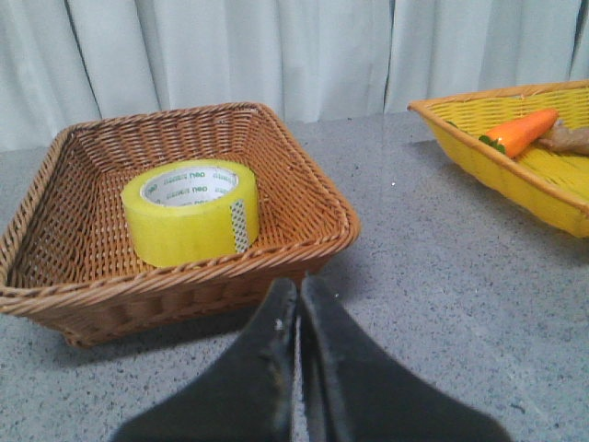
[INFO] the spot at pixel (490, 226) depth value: 17 inches
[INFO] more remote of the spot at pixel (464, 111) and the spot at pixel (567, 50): the spot at pixel (567, 50)
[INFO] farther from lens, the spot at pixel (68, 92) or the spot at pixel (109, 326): the spot at pixel (68, 92)
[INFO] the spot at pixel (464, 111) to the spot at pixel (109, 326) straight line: 19 inches
